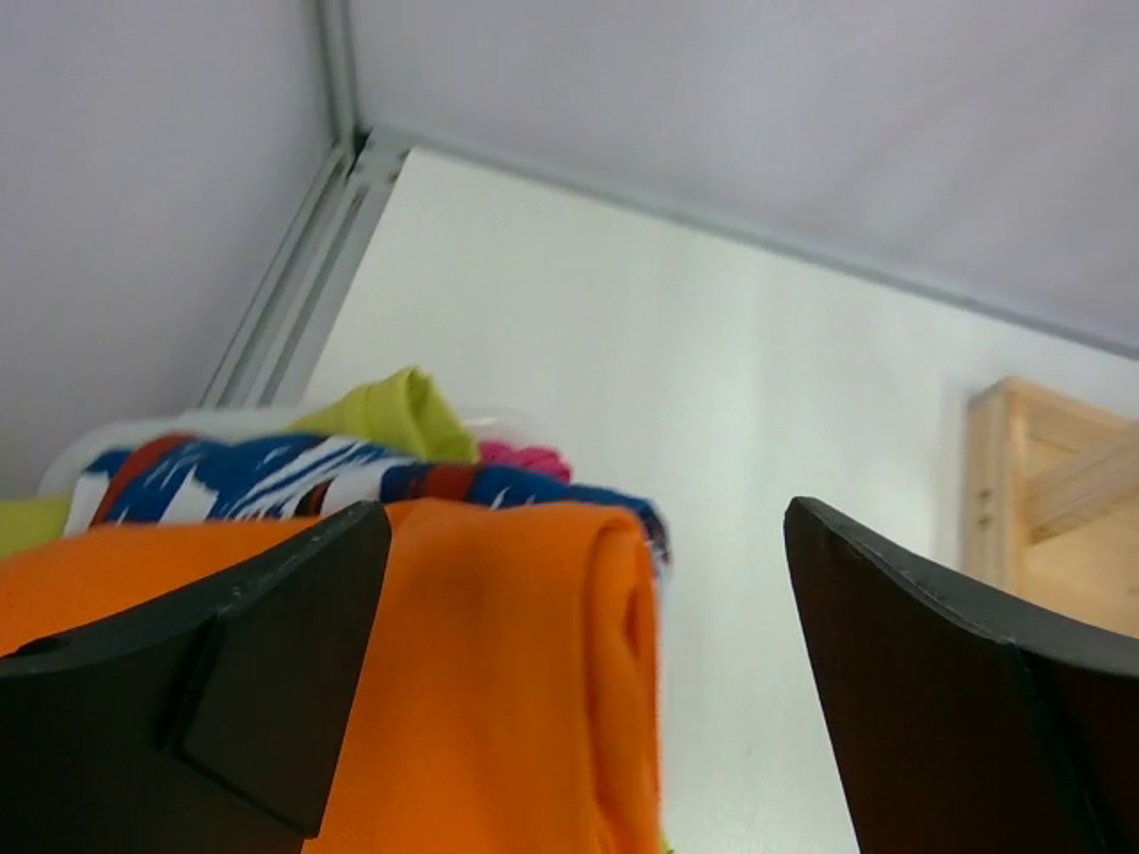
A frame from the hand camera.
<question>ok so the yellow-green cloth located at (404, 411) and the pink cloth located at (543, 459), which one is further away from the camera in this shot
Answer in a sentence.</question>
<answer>The pink cloth is the farther one.</answer>
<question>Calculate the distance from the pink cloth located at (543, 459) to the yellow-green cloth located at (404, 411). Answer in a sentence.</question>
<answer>It comes to 8.3 centimetres.</answer>
